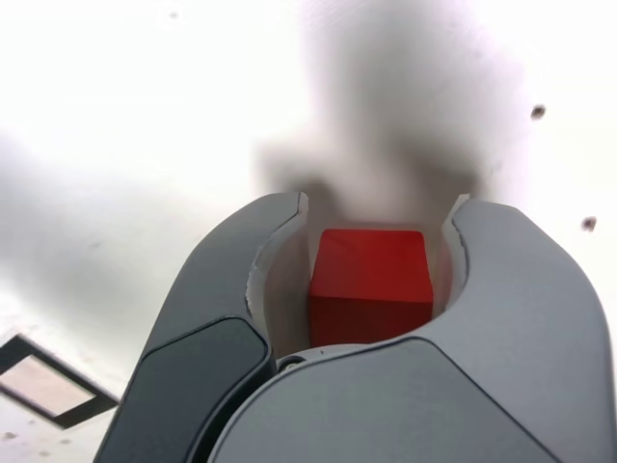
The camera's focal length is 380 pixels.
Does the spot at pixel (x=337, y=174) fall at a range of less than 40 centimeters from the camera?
Yes
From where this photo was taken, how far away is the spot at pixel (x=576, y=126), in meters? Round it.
0.14 meters
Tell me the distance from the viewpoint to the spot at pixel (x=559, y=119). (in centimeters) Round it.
14 centimeters
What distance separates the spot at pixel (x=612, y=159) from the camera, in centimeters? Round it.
14 centimeters
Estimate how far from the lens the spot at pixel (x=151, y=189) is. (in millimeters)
183 millimeters
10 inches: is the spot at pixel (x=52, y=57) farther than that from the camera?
No
